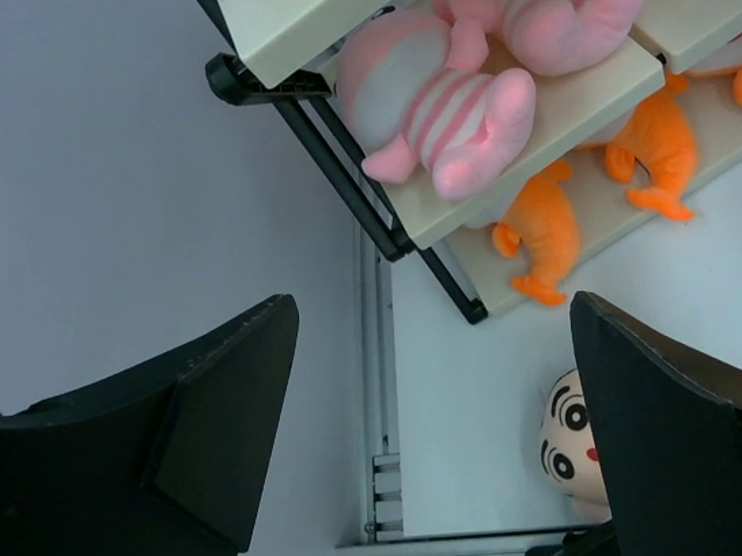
Euclidean distance, fingertips → the orange fish at x=540, y=218 in cm? Digits only.

40.6

